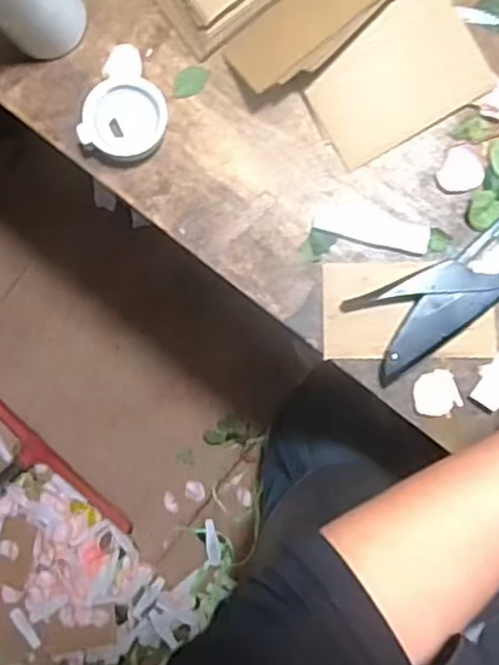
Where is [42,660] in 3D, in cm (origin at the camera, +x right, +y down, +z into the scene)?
(-41.6, 65.5, 141.1)

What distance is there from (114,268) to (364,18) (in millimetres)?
937

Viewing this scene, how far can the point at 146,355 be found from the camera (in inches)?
55.00

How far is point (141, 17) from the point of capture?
57.6 centimetres

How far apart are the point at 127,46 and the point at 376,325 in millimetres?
318

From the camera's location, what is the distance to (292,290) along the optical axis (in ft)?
1.873

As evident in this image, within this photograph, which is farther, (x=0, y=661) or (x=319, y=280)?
(x=0, y=661)

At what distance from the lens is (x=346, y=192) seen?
56.5 cm

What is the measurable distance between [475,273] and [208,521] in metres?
0.957

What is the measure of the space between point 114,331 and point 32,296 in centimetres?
18.7

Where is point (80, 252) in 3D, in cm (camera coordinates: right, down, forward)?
(-34.6, -16.3, 135.9)

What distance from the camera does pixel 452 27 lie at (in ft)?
1.769

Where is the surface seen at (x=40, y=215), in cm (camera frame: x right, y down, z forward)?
(-42.7, -23.9, 134.8)

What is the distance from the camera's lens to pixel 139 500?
138.7 cm

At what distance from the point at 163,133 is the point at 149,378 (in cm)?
89.3

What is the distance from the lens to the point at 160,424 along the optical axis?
1.397 meters

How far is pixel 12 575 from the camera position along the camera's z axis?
55.03 inches

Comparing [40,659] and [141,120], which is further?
[40,659]

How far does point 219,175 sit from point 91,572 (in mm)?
1041

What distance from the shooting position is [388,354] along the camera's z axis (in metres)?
0.553

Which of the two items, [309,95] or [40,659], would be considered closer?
[309,95]
